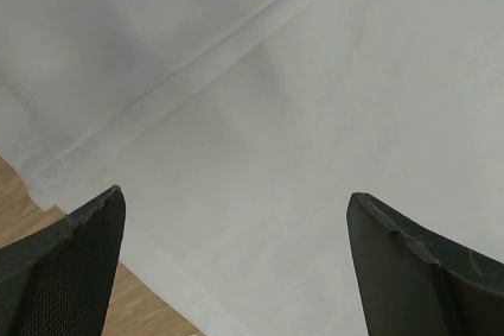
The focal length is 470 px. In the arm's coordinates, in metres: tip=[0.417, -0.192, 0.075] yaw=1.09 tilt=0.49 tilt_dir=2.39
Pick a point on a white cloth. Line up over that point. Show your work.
White cloth: pixel (451, 83)
Going straight down, the gripper lands at: (221, 131)
Error right in the picture ~ 0.105 m
Error up in the picture ~ 0.017 m
Picture right, in the arm's axes = (cos(yaw), sin(yaw)) = (cos(1.09), sin(1.09)) = (0.462, 0.887)
Picture up, in the arm's axes = (-sin(yaw), cos(yaw)) = (-0.887, 0.462)
Move = error right * picture right + error up * picture up = 0.105 * (0.462, 0.887) + 0.017 * (-0.887, 0.462) = (0.033, 0.101) m
Target = tip + move = (0.417, -0.192) + (0.033, 0.101) = (0.450, -0.091) m
Distance to move = sqrt(0.033**2 + 0.101**2) = 0.106 m
Lined up before moving (within 0.02 m)? 0.106 >= 0.02, so no
